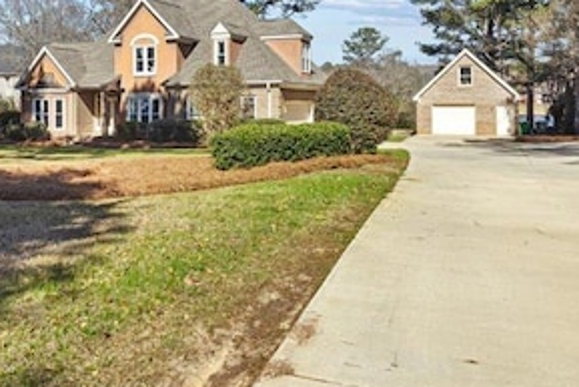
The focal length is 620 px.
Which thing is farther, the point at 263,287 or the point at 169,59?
the point at 169,59

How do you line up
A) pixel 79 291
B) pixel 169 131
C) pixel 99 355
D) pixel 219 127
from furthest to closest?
pixel 169 131
pixel 219 127
pixel 79 291
pixel 99 355

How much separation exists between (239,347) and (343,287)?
161 cm

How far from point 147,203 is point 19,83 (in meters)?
23.7

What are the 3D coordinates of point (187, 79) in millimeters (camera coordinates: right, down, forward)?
(-4525, -5028, 26628)

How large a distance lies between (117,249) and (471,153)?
18494 mm

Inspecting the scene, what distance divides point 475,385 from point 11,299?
322 centimetres

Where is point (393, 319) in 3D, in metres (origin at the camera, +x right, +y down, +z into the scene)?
(0.73, 0.92, 5.09)

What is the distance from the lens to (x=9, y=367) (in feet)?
11.8

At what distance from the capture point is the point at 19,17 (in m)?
54.2

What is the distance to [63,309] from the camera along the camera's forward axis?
4.53 metres

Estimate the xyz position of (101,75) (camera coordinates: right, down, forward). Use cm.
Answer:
(-925, -575, 2887)

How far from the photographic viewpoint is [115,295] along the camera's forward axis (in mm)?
4938

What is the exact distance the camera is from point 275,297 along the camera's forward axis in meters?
5.53

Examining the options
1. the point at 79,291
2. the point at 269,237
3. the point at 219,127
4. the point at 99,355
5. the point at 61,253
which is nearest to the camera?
the point at 99,355

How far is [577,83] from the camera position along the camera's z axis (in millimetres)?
34771

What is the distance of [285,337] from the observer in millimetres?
4632

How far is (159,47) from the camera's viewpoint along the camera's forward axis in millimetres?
27472

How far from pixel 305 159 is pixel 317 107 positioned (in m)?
3.47

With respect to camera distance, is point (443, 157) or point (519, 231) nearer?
point (519, 231)

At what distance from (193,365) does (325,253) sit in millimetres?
3202

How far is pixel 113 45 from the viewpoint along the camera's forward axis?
1144 inches

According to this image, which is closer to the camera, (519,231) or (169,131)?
(519,231)
